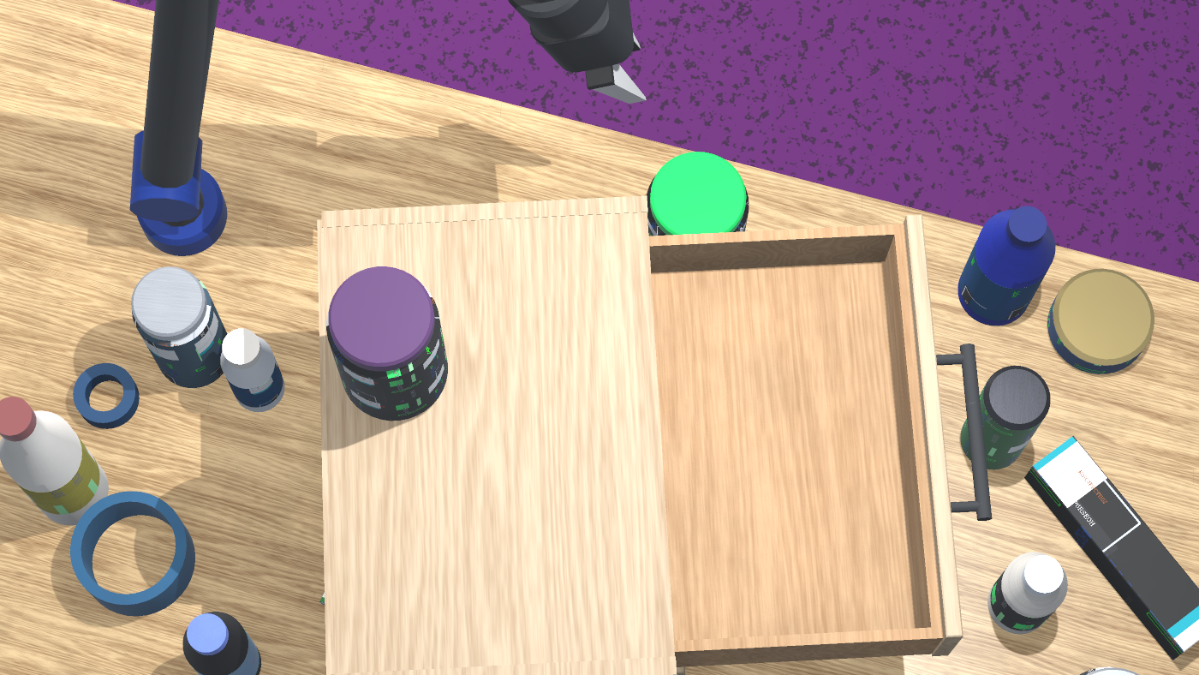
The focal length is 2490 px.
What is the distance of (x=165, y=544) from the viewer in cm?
205.5

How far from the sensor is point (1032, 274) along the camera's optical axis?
200.0 cm

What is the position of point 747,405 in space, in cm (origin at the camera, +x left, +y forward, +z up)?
(-11.2, 188.1, -5.1)

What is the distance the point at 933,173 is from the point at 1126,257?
0.822 ft

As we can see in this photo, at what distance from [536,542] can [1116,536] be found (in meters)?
0.535

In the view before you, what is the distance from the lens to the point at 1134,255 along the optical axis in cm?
298.3

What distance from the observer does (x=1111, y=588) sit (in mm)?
2049

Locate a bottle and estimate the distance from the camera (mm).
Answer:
(220, 646), 1891 mm

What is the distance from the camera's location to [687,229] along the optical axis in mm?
2034

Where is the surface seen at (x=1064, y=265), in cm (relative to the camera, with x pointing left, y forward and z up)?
(-39.8, 213.2, 6.1)

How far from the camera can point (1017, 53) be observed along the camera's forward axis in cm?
306.0

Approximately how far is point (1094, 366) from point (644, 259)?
1.535 feet

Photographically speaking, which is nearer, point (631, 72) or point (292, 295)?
point (292, 295)

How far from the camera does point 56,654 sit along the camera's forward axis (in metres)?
2.027

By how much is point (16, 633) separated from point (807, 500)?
2.181ft

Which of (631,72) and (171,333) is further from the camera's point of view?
(631,72)

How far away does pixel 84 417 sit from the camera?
2.070 m

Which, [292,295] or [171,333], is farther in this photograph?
[292,295]
